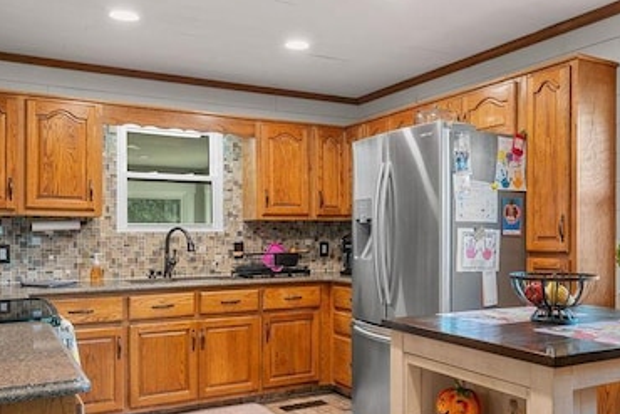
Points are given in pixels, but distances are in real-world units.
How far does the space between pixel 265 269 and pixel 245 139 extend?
1130 millimetres

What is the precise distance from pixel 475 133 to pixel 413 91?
179 centimetres

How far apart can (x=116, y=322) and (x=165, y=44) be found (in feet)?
6.23

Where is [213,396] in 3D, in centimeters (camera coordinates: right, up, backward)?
(-70, -140, -453)

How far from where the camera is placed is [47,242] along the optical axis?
4764 mm

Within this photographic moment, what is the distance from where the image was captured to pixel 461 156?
11.2 feet

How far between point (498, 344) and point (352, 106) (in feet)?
14.6

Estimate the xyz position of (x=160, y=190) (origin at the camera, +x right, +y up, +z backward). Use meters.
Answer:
(-1.20, 0.13, -5.18)

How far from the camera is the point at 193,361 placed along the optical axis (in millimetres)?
4478

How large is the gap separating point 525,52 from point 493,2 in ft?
2.40

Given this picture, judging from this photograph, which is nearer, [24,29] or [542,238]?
[542,238]

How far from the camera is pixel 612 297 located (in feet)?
10.8

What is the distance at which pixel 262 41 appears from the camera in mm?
4231

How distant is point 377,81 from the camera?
17.2 feet

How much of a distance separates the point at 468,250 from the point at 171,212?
272cm

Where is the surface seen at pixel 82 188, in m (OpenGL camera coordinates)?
(-1.60, 0.12, -4.58)

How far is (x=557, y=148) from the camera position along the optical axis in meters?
3.32

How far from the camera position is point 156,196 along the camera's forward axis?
5163mm

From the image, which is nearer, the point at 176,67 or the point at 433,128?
the point at 433,128

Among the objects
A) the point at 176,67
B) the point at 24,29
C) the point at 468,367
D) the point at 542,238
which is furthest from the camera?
the point at 176,67

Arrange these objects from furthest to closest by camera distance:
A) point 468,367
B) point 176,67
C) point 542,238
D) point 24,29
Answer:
1. point 176,67
2. point 24,29
3. point 542,238
4. point 468,367

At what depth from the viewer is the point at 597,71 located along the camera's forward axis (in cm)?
332

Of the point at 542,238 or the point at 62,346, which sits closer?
the point at 62,346
